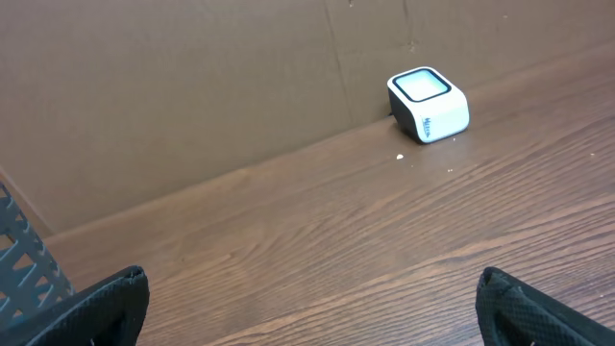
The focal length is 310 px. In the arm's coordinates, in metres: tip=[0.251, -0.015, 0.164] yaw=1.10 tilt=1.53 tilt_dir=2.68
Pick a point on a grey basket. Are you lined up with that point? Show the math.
Grey basket: pixel (35, 284)
Where the gripper would land if lowered straight down: below the image
Error right in the image ≈ -0.231 m
Error up in the image ≈ 0.098 m
Image right, in the arm's axes = (cos(yaw), sin(yaw)) = (cos(1.10), sin(1.10)) = (0.454, 0.891)
Image up, in the arm's axes = (-sin(yaw), cos(yaw)) = (-0.891, 0.454)
Move = error right × image right + error up × image up = -0.231 × (0.454, 0.891) + 0.098 × (-0.891, 0.454) = (-0.192, -0.161) m
Target = tip + move = (0.251, -0.015) + (-0.192, -0.161) = (0.059, -0.176) m
Distance to move = √((-0.192)² + (-0.161)²) = 0.251 m
Lined up (within 0.02 m)? 0.251 ≥ 0.02, so no
